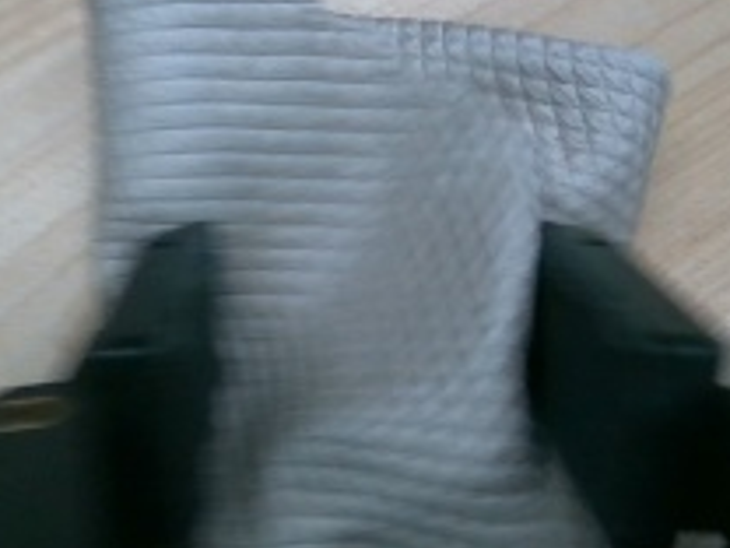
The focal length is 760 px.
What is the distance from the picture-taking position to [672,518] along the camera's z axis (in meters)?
0.082

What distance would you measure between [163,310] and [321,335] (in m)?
0.026

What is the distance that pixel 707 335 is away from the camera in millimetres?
79

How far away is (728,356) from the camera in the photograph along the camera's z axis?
7.8 centimetres

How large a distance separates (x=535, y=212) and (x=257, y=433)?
0.047 meters

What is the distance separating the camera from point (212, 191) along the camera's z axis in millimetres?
106

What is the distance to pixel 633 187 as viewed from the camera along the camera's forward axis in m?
0.109

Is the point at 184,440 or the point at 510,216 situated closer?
the point at 184,440

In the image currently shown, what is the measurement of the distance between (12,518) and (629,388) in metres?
0.059

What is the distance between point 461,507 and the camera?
9.5 centimetres

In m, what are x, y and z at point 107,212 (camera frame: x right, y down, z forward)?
(-0.037, -0.009, 0.108)

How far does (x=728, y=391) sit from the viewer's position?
3.09 inches

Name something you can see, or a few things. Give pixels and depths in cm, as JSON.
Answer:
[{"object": "grey waffle-weave cloth", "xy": [366, 223], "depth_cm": 10.6}]

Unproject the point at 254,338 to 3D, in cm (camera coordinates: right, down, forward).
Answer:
(-1.5, 0.9, 10.3)

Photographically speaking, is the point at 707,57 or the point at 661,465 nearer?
the point at 661,465

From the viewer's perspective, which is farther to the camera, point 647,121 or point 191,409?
point 647,121

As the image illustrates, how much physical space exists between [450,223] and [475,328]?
0.015 metres

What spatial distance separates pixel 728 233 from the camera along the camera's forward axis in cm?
11.8
